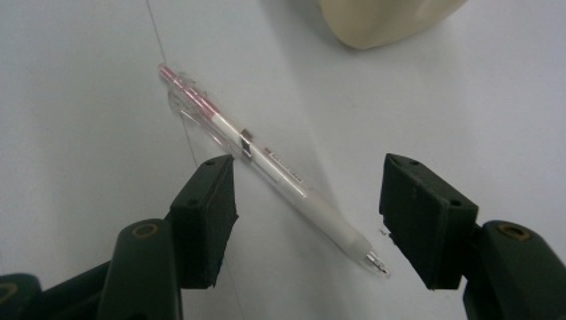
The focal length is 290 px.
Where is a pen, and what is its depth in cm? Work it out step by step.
Pixel: (191, 103)
Edge pixels: (165, 81), (386, 268)
Size in pixels = sqrt((386 - 165)^2 + (268 - 81)^2) = 289 px
True size ≈ 14.6 cm
Distance = focal length * true size / size in pixels = 290 * 14.6 / 289 = 14.7 cm
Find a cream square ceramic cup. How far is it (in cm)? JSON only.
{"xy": [370, 23], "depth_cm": 13.1}
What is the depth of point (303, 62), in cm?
15.9
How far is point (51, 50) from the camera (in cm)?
14.7
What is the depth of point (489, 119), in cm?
16.3
